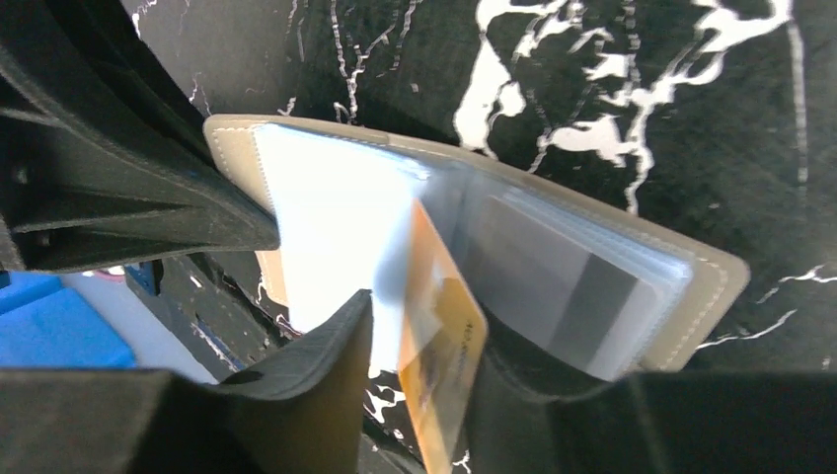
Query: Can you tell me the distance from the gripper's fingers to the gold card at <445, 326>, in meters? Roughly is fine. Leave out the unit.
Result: 0.03
